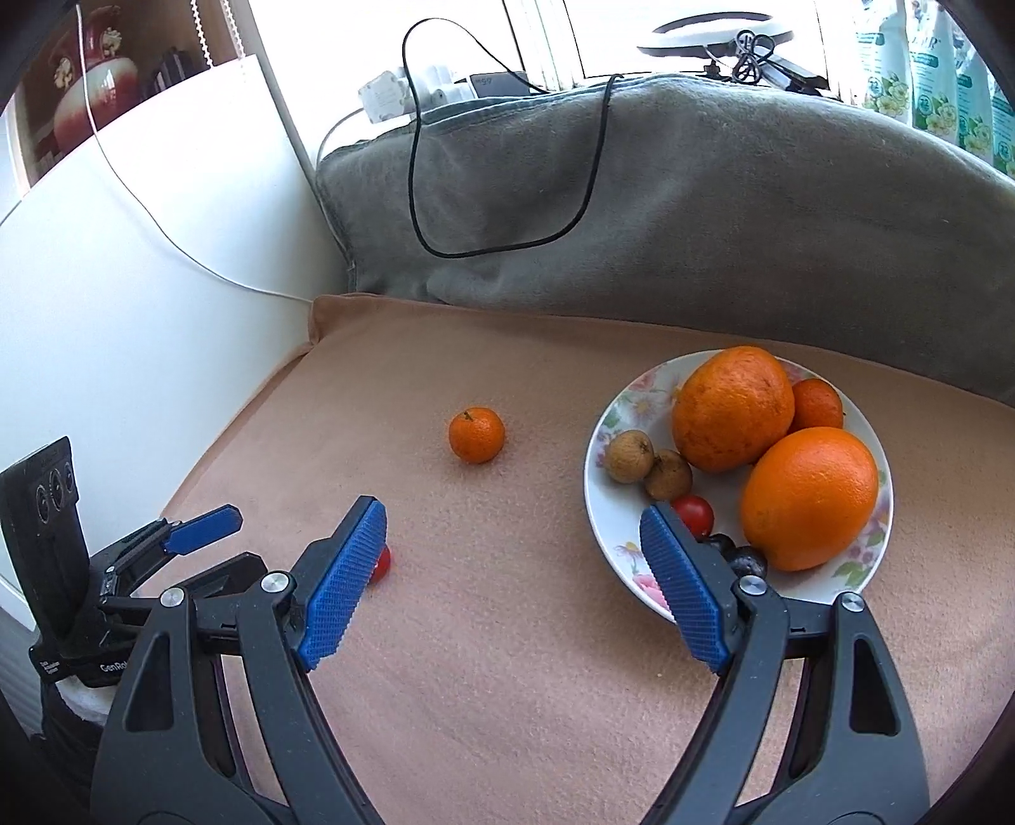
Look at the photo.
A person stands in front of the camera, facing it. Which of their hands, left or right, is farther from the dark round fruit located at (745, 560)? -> right
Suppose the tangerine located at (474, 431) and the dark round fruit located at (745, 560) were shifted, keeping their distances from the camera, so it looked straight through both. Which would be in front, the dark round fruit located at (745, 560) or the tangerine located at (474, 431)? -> the dark round fruit
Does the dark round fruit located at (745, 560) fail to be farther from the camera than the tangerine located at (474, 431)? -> yes
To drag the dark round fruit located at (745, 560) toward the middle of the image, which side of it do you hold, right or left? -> left
